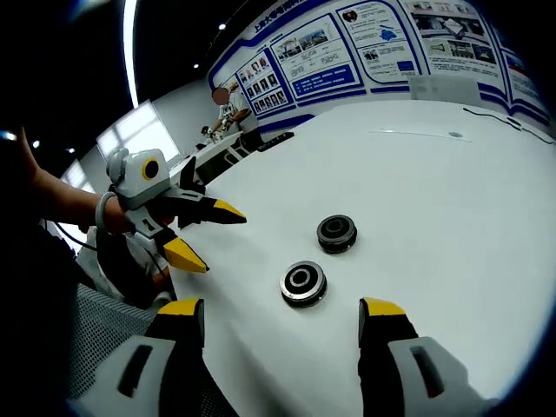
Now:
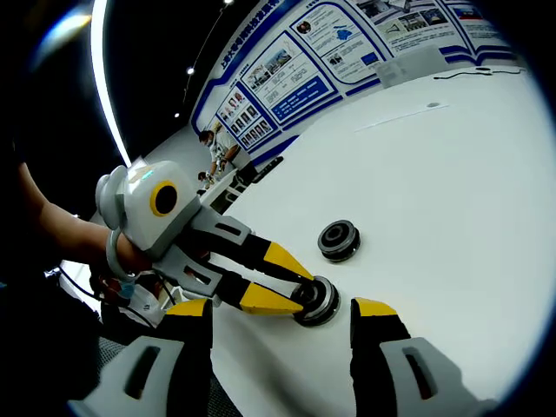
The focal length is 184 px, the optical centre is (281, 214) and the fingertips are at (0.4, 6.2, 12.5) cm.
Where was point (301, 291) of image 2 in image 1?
[293, 273]
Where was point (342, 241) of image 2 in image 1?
[341, 235]
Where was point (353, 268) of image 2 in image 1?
[347, 261]
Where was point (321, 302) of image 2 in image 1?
[311, 287]
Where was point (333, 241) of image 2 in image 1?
[332, 233]
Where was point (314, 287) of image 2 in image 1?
[307, 271]
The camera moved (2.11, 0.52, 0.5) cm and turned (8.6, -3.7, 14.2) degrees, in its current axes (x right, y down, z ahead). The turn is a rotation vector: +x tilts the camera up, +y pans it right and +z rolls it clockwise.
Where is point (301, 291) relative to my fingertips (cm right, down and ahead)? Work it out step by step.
Same point in image 1: (293, 273)
Lens distortion: small
With the camera's turn undone = (293, 273) rotated by (-8.6, 3.7, -14.2) degrees = (325, 299)
Shift in x = 325 − 301 = 24 px
Pixels from centre = 325 − 281 = 44 px
Depth = (focal length × move right − pixels from centre × move ahead) / shift = (184 × 2.11 − 44 × 0.5) / 24 = (388.24 − 22) / 24 = 366.24 / 24 = 15.3 cm
Right of the camera ≈ 1.7 cm
Down from the camera ≈ 6.8 cm
Offset = (right, down, depth) − fingertips = (1.7, 6.8, 15.3) − (0.4, 6.2, 12.5) = (1.3, 0.6, 2.8) cm
Between the fingers? no
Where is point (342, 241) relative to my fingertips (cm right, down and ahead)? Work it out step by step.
Same point in image 1: (341, 235)
Lens distortion: small
With the camera's turn undone = (341, 235) rotated by (-8.6, 3.7, -14.2) degrees = (363, 246)
Shift in x = 363 − 342 = 21 px
Pixels from centre = 363 − 281 = 82 px
Depth = (focal length × move right − pixels from centre × move ahead) / shift = (184 × 2.11 − 82 × 0.5) / 21 = (388.24 − 41) / 21 = 347.24 / 21 = 16.5 cm
Right of the camera ≈ 5.8 cm
Down from the camera ≈ 2.5 cm
Offset = (right, down, depth) − fingertips = (5.8, 2.5, 16.5) − (0.4, 6.2, 12.5) = (5.4, -3.7, 4.0) cm
Between the fingers? no
